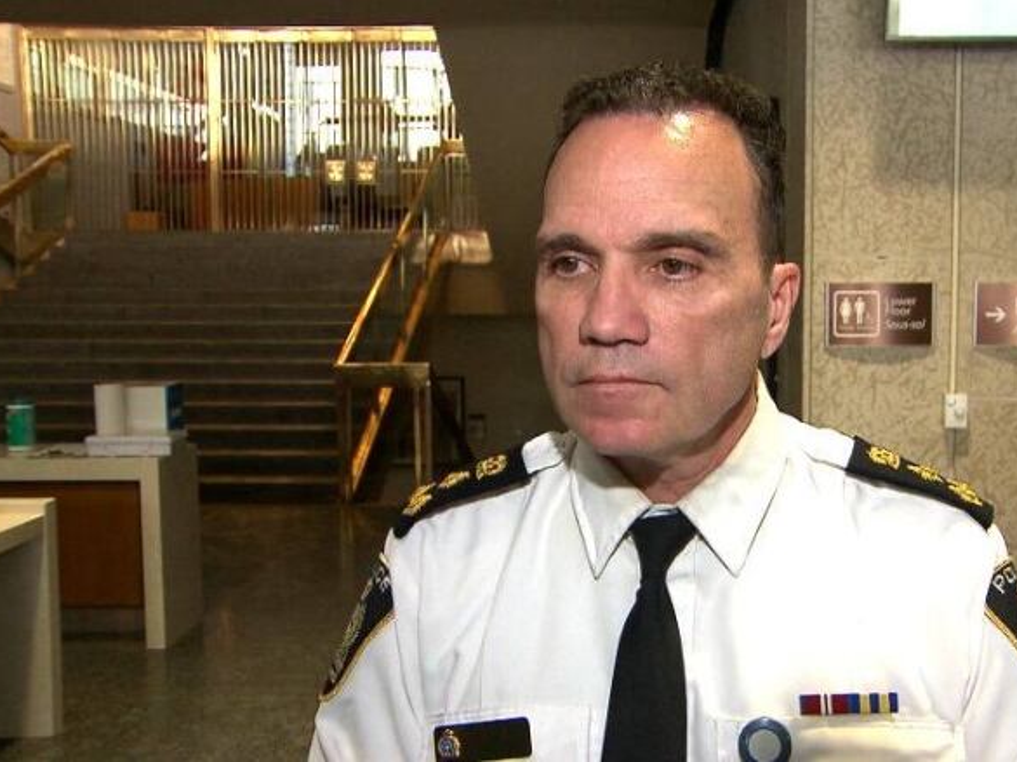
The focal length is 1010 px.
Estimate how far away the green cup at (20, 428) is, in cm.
410.9
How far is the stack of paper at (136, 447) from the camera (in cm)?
407.4
